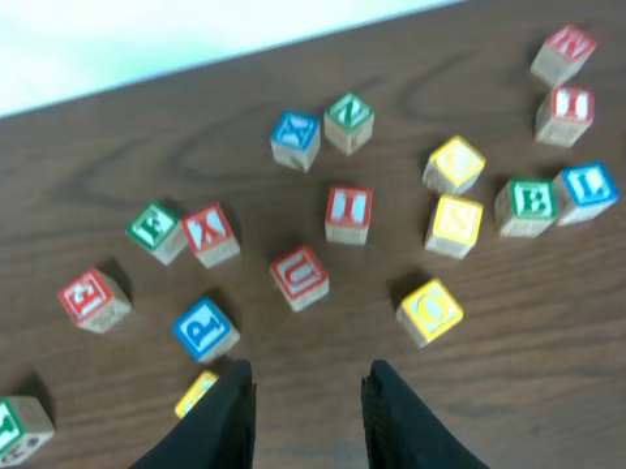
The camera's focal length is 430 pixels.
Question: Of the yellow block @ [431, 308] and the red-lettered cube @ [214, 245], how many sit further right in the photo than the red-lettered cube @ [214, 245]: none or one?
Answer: one

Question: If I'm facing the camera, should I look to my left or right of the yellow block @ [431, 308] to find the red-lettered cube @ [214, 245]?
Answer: right

